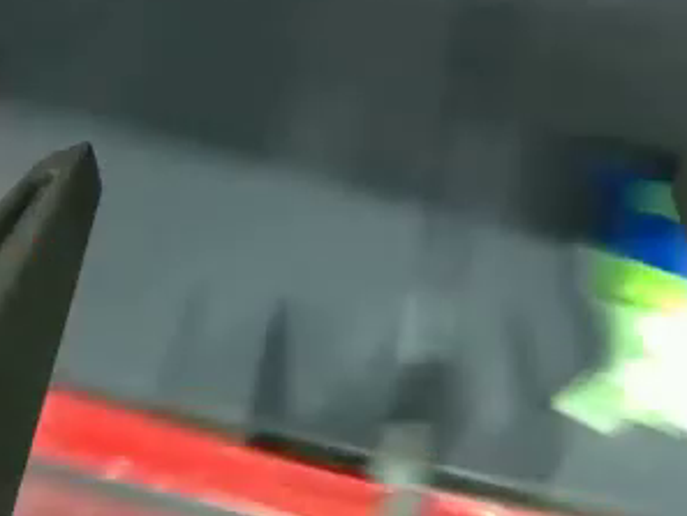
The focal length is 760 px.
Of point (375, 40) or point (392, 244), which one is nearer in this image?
point (392, 244)

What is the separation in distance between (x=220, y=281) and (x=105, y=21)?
0.612ft

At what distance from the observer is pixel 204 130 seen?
401 mm

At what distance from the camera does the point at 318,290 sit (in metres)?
0.362

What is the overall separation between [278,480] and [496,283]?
134mm

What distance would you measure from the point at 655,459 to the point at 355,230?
0.166 metres

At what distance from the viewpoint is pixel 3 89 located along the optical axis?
1.357ft

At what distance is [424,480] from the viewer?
1.081 ft

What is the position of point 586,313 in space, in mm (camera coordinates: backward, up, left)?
(-360, -25, -113)

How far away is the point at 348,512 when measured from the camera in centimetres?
33.0

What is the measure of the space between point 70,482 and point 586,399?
0.762ft

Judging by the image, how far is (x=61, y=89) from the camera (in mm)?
414

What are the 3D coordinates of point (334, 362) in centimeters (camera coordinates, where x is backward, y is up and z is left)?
(-34.8, -4.6, 0.4)

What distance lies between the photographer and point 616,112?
1.332 ft

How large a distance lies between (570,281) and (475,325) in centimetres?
5.2

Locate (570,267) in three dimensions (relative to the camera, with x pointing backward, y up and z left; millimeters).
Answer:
(-370, -4, -109)

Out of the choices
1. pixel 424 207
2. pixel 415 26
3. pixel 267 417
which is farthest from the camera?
pixel 415 26

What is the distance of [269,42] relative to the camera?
16.90 inches

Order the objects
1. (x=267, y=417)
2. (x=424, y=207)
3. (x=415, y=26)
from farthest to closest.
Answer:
(x=415, y=26)
(x=424, y=207)
(x=267, y=417)

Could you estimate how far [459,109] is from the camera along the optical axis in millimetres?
408

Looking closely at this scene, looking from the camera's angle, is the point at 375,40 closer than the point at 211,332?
No

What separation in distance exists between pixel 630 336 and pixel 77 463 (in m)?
0.247

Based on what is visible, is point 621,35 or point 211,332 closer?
point 211,332
